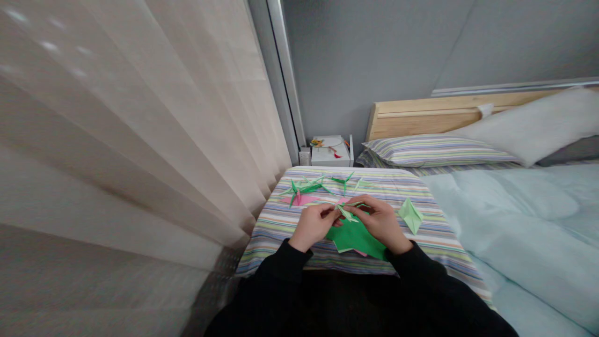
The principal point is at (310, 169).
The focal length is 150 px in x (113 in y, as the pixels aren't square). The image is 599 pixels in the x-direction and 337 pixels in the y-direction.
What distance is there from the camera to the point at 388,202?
17.47 inches

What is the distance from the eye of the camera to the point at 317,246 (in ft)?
1.202

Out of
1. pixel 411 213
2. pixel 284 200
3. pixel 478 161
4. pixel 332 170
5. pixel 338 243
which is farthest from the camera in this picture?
pixel 478 161

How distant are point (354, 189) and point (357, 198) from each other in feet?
0.638

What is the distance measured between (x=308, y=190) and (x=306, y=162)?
57.1 centimetres

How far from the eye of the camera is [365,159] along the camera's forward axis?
4.233 feet

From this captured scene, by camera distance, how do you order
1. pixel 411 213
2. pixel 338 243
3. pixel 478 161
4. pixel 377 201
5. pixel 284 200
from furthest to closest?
1. pixel 478 161
2. pixel 284 200
3. pixel 411 213
4. pixel 338 243
5. pixel 377 201

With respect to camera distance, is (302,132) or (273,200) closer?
(273,200)

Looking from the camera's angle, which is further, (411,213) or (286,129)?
(286,129)

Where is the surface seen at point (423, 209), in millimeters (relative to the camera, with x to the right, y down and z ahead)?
(310, 145, 409)

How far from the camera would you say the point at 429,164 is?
2.749ft

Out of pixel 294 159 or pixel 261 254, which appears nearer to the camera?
pixel 261 254

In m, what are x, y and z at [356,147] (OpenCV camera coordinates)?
(0.432, -0.283, 1.400)

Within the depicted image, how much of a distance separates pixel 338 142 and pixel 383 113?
418mm

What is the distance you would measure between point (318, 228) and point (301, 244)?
1.83 inches

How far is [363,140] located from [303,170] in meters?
0.966

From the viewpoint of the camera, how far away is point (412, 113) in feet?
3.468

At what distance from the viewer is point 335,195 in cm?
46.8

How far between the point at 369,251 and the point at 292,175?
1.280 ft

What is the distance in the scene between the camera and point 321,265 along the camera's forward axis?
15.37 inches

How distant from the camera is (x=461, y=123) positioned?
1070mm

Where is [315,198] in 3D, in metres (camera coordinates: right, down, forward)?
(0.016, 0.118, 0.469)

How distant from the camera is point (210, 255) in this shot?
1.031 feet
